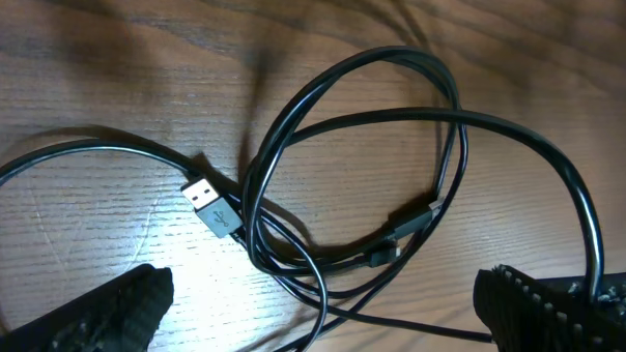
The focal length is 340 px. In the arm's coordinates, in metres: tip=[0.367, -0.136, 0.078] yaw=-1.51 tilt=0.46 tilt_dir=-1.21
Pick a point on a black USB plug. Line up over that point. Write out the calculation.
Black USB plug: pixel (214, 210)
Going straight down, the gripper lands at: (266, 204)
Gap right in the picture ≈ -0.021 m
Gap up in the picture ≈ -0.008 m
Picture right, in the arm's axes = (cos(yaw), sin(yaw)) = (cos(-1.51), sin(-1.51)) = (0.061, -0.998)
Picture up, in the arm's axes = (-sin(yaw), cos(yaw)) = (0.998, 0.061)
Move = gap right × picture right + gap up × picture up = -0.021 × (0.061, -0.998) + (-0.008) × (0.998, 0.061) = (-0.009, 0.020) m
New position = tip + move = (0.367, -0.136) + (-0.009, 0.020) = (0.358, -0.116) m
Length of the move = √((-0.009)² + 0.020²) = 0.022 m
Lined up already (within 0.02 m)? 0.022 ≥ 0.02, so no
